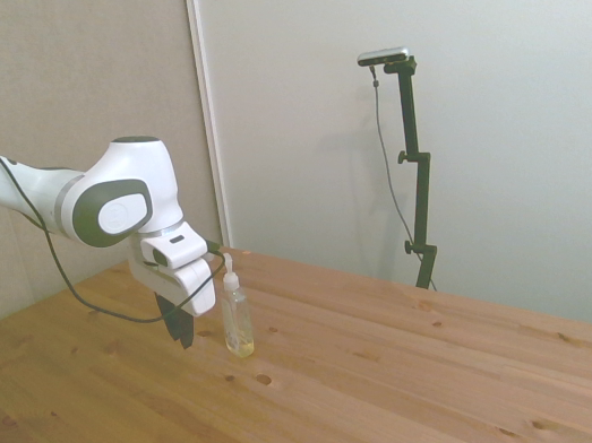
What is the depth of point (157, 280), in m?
0.69
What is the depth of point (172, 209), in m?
0.65
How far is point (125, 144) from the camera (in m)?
0.60
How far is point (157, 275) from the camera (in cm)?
68.8
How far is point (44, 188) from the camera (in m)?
0.61
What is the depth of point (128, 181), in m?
0.58
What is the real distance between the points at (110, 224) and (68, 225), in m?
0.05
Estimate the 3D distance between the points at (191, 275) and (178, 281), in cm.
3.9
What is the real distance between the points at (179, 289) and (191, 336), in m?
0.12
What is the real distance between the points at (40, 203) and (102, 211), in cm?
11.6
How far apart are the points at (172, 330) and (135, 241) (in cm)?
19.5
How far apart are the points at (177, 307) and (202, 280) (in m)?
0.10
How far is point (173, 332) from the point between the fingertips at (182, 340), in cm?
2.1
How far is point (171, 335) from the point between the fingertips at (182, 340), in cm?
2.2
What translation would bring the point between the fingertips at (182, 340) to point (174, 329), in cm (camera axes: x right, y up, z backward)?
-1.4, 1.6, -0.8
